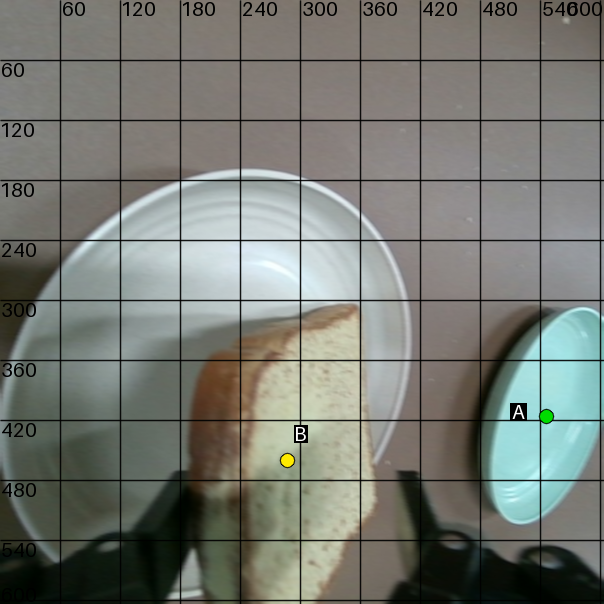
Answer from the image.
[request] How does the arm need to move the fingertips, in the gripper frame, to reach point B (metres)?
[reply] 0.002 metres left / 0.015 metres up / 0.010 metres back
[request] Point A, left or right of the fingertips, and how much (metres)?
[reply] 0.226 metres right
